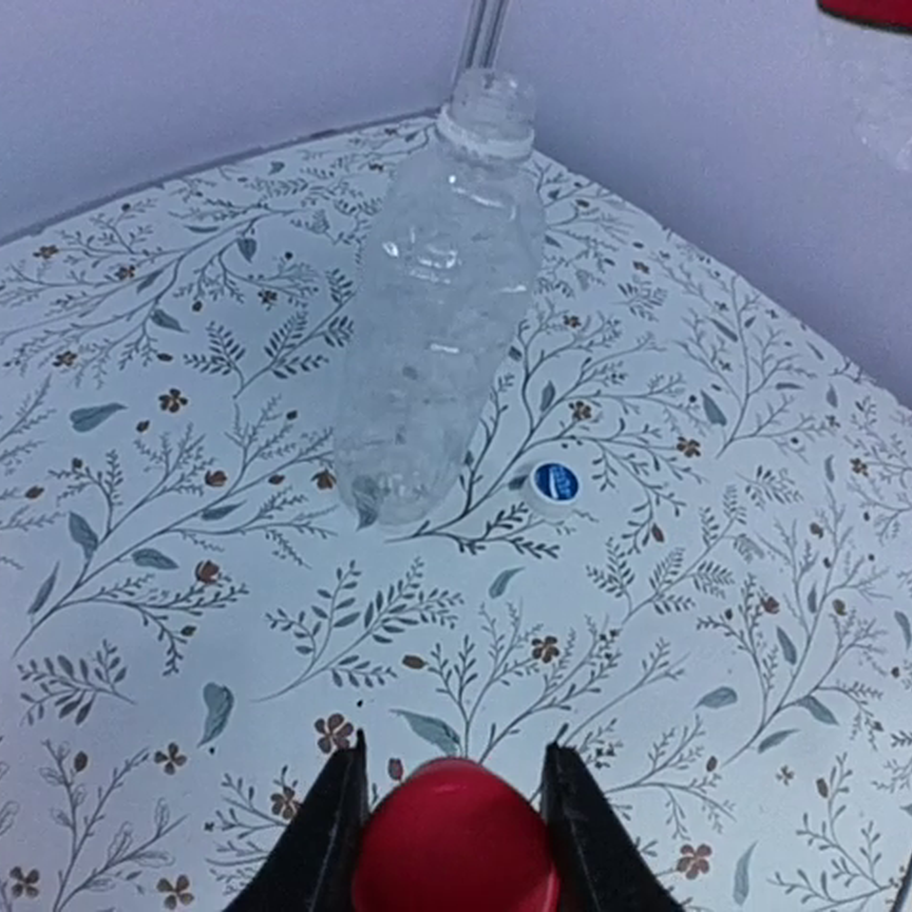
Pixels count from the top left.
**Question:** Let me know the depth of the red cap near column 451, row 844. (Unit: cm) Roughly is fine. Answer in JSON.
**Answer:** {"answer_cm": 8}

